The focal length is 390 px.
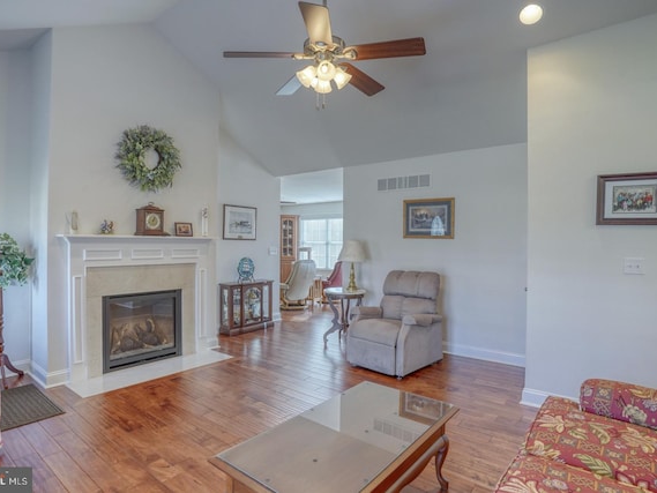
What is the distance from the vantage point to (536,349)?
329cm

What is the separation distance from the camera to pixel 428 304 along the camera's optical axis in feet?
14.4

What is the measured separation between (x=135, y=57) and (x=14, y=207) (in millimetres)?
1941

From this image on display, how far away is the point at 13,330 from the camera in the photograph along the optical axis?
12.5ft

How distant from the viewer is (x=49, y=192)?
11.4 feet

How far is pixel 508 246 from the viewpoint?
440cm

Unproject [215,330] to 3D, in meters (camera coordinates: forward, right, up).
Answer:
(4.83, -1.41, -1.05)

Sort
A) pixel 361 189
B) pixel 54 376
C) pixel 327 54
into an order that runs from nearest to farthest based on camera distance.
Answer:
1. pixel 327 54
2. pixel 54 376
3. pixel 361 189

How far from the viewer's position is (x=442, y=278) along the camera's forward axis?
4868 millimetres

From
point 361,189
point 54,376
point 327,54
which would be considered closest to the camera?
point 327,54

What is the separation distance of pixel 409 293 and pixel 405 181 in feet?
5.04

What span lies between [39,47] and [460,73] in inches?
158

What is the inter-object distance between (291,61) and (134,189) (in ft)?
6.93

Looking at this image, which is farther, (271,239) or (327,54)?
(271,239)

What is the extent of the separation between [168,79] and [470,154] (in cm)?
357

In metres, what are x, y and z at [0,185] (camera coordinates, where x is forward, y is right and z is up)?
(3.71, -3.18, 0.59)

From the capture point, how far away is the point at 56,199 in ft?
11.5

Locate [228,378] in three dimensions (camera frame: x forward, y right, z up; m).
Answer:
(3.80, -0.99, -1.29)

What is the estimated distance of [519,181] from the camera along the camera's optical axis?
4324 mm

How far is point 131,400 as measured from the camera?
3.24 m

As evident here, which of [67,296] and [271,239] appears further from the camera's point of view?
[271,239]

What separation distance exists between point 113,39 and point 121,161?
1.20 meters
